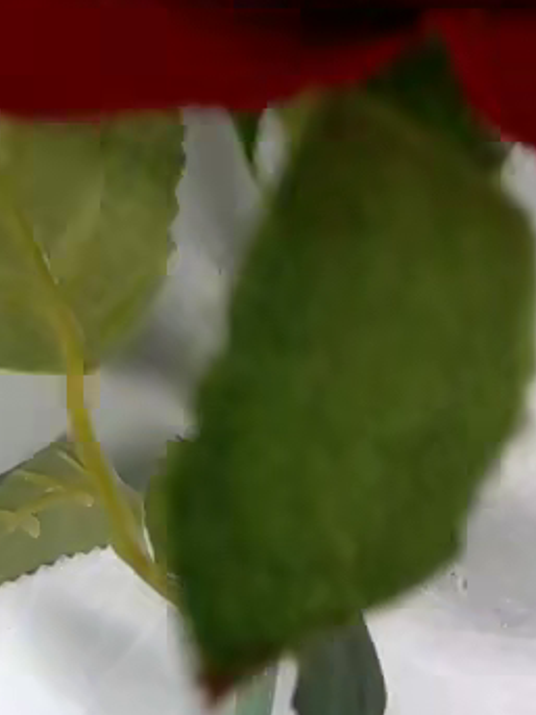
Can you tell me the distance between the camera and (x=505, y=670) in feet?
0.40

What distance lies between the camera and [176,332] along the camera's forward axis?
0.10m

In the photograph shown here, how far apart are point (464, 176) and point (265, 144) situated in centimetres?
2.2

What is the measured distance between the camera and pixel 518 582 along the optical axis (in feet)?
0.37

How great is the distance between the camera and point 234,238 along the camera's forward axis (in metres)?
0.09

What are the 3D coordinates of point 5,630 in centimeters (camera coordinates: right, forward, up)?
(-4.1, 13.6, -4.3)

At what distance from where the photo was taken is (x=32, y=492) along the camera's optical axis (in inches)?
4.65

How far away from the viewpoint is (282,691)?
131 millimetres

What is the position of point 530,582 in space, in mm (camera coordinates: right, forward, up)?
(36, 113, -31)

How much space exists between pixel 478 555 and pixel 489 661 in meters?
0.02

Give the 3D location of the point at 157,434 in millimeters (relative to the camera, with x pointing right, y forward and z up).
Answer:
(-14, 111, -10)

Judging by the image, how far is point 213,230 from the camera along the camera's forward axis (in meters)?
0.09

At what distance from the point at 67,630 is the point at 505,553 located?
0.07m

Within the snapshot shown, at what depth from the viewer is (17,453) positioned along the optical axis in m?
0.12

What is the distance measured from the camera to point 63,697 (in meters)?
0.14
